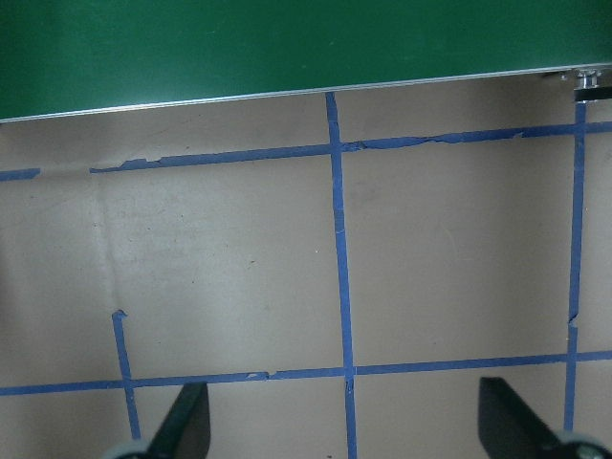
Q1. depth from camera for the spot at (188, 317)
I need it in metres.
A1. 0.48 m

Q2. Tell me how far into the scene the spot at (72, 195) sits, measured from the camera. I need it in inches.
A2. 18 in

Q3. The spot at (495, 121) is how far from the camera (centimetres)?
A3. 44 cm

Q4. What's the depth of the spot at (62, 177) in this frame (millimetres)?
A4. 455 mm

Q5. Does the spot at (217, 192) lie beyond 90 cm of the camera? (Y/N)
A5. N

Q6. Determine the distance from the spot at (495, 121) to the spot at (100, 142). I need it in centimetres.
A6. 40 cm

